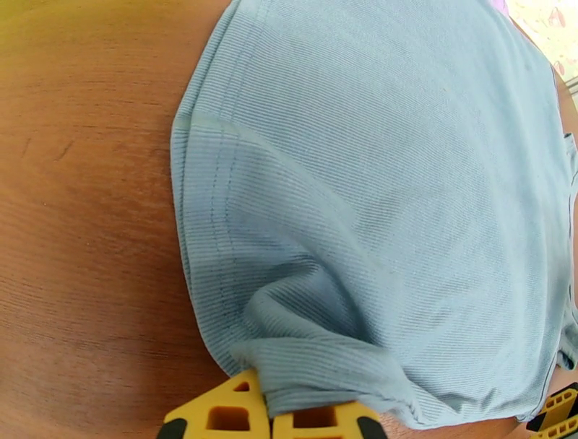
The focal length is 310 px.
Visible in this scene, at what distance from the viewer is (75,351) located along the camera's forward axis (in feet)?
0.302

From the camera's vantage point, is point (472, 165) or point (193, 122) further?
point (472, 165)

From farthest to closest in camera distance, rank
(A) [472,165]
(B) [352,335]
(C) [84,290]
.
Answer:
(A) [472,165]
(B) [352,335]
(C) [84,290]

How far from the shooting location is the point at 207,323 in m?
0.106

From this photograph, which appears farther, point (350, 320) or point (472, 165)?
point (472, 165)

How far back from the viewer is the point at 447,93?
0.169 m

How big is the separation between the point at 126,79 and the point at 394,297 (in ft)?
0.503

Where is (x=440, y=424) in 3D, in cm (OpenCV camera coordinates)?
(9.7, 11.5, 12.7)

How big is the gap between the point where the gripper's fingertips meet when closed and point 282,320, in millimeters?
19

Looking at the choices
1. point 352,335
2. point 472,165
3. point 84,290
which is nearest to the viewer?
point 84,290

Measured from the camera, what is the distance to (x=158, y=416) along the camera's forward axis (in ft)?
0.321

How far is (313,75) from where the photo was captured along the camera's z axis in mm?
133

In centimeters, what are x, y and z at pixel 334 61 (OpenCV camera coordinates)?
(3.1, -8.6, 13.8)

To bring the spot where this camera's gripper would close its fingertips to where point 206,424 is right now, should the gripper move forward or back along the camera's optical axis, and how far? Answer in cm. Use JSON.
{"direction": "back", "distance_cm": 3.0}

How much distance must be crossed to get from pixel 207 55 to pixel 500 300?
223 mm

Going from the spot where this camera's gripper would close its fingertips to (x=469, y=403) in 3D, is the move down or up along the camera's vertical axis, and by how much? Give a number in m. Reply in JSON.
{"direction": "down", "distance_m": 0.065}

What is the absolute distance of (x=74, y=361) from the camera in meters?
0.091

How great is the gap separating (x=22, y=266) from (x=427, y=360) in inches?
7.56

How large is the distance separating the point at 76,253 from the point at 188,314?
5.0 centimetres

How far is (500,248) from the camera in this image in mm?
161

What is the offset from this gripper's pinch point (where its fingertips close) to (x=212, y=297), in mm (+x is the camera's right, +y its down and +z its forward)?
(-25, -23, 17)

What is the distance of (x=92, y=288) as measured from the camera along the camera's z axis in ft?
0.322

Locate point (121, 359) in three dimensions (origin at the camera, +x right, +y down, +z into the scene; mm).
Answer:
(-59, 51, 97)

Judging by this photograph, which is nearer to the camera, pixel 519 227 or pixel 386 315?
pixel 386 315

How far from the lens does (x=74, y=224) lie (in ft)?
0.324

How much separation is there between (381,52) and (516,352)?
9.26 inches

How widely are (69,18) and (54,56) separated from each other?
30 mm
